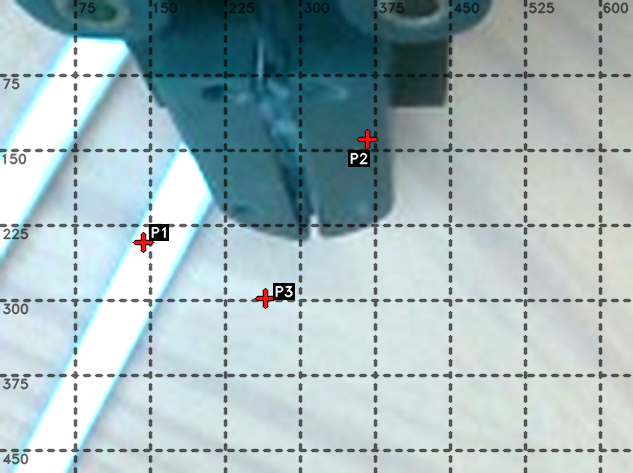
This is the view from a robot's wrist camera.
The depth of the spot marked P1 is 120 mm.
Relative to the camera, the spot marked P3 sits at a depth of 121 mm.
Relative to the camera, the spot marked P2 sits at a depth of 83 mm.
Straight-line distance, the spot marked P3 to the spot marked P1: 17 mm.
